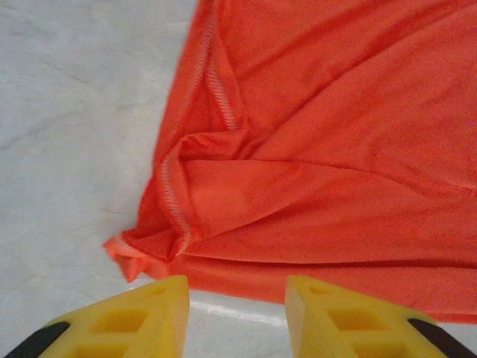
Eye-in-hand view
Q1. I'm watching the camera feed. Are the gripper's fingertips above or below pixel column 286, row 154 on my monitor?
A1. Below.

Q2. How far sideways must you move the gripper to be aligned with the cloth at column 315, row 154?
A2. Right 6.2 centimetres.

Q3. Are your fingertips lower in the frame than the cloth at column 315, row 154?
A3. Yes.

